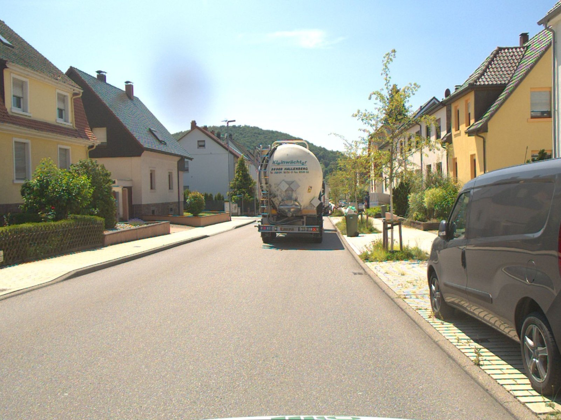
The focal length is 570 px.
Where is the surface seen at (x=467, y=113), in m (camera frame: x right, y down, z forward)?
(10.07, -4.95, 30.43)

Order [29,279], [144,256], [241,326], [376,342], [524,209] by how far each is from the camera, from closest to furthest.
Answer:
[524,209] < [376,342] < [241,326] < [29,279] < [144,256]

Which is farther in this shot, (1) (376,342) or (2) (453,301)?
(2) (453,301)

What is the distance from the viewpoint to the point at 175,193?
44.3 m

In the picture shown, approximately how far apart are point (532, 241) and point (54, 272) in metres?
10.7

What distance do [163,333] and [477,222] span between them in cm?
387

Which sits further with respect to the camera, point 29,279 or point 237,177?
point 237,177

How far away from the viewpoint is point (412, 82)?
16.3m

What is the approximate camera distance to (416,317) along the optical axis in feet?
25.6

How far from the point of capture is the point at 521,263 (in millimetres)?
4796

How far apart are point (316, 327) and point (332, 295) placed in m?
2.53

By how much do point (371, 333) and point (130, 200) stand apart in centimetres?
3129

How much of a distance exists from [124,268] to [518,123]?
20.2 metres

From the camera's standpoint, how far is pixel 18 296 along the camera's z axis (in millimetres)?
9918

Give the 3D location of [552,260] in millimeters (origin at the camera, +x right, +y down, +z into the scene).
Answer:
(2089, 370, 4324)

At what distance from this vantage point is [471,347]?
597 centimetres

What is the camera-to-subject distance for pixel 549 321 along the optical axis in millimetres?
4433

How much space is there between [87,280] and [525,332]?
372 inches

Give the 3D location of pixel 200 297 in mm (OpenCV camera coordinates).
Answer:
(-1376, 1424, 9699)

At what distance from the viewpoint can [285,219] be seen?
2116cm

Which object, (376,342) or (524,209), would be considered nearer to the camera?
(524,209)

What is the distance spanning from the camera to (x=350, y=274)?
12940 millimetres

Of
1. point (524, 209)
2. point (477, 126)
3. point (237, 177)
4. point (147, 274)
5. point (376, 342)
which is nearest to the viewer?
point (524, 209)
